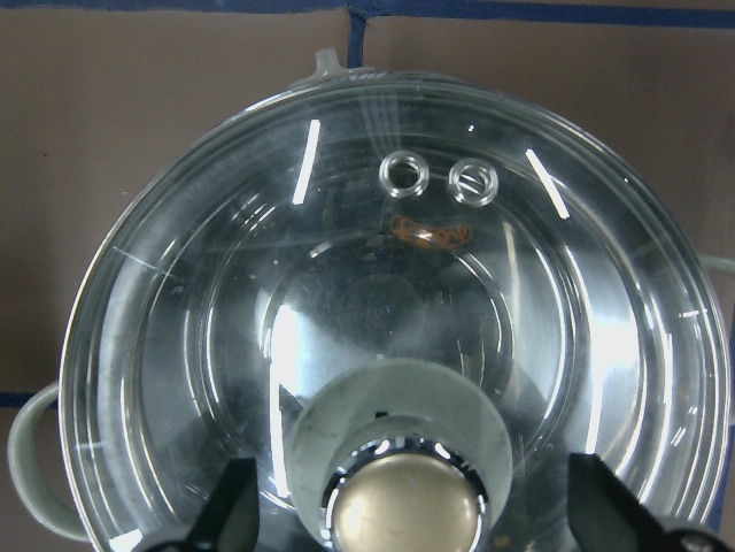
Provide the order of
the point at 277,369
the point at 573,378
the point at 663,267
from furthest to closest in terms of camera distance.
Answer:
the point at 277,369 → the point at 573,378 → the point at 663,267

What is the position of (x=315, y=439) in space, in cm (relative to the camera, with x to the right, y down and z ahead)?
(-1.6, 4.8, 15.7)

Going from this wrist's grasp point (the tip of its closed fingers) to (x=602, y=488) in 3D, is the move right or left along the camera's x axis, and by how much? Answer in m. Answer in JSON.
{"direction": "right", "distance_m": 0.043}

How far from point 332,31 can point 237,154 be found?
5.94 inches

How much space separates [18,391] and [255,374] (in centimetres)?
17.4

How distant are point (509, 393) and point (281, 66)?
222 mm

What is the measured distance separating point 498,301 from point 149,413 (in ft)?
0.571

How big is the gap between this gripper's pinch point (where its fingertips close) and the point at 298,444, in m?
0.034

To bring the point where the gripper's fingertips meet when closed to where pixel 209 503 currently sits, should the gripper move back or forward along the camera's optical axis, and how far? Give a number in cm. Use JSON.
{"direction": "back", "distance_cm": 3.8}

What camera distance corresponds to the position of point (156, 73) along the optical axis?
307mm

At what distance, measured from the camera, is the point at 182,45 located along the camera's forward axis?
305 millimetres

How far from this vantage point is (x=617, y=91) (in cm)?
30.8

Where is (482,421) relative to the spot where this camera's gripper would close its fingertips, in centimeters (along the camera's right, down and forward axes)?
(2.2, -1.4, 0.0)

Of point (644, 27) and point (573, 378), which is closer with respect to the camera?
point (573, 378)

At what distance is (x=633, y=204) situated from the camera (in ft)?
0.613

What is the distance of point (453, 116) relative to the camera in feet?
0.615

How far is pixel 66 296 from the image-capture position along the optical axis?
0.327m

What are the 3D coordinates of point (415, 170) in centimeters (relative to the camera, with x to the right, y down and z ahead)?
(1.8, -4.3, 21.8)

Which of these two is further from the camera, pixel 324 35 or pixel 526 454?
pixel 324 35

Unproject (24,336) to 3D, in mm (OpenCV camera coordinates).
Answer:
(-215, 38, 331)

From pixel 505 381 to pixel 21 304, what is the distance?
293 mm

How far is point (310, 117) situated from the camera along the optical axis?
0.189 metres

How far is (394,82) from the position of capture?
0.588 feet

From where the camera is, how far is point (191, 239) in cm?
20.2

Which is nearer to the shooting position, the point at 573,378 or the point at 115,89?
the point at 573,378

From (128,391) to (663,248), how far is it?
0.667ft

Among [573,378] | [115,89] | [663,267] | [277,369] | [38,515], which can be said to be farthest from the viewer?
[115,89]
